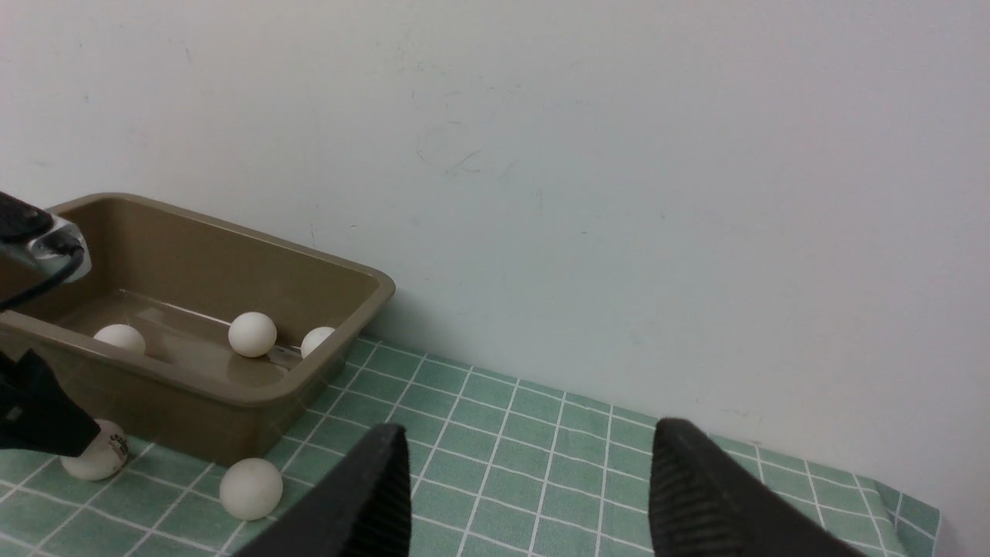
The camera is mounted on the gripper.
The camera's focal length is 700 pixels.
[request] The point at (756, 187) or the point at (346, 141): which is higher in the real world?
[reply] point at (756, 187)
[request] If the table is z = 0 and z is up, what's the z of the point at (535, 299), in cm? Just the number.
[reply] 8.9
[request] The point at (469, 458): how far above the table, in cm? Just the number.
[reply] 0.0
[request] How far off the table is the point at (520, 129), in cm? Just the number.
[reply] 24.3
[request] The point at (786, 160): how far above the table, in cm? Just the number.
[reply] 27.3
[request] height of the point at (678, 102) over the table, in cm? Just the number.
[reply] 29.6
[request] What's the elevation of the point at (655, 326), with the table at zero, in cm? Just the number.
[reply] 9.5
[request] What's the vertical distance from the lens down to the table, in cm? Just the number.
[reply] 37.9
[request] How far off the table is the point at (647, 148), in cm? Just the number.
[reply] 25.4
